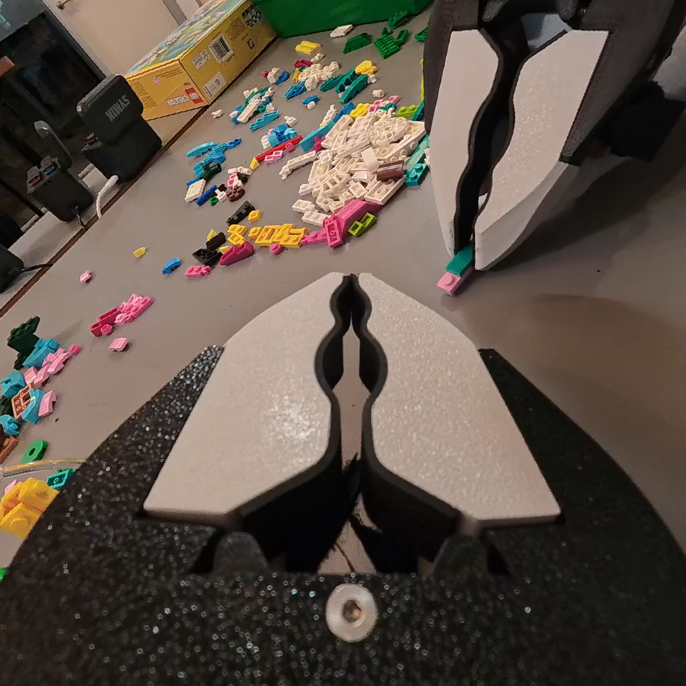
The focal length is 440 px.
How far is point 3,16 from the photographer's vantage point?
115.07 inches

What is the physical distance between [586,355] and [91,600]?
0.156 metres

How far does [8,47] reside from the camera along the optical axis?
301.1cm

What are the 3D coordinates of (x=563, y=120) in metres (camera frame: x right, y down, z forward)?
(0.077, -0.078, 0.146)

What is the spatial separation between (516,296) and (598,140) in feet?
0.238

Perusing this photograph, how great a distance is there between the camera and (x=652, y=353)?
14.6cm

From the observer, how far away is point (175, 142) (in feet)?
1.692

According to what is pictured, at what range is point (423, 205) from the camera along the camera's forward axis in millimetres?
242

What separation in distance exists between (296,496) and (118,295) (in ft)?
1.083

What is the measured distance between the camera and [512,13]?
158mm

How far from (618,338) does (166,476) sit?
0.498 ft

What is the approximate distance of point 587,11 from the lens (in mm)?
134

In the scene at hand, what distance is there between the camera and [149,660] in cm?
4.9

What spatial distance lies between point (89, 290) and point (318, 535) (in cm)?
31.9

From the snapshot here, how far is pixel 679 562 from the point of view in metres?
0.061

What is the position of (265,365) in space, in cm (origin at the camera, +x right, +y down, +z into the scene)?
(-1.6, 0.4, 9.2)

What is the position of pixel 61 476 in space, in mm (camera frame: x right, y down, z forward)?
(-146, 68, 234)
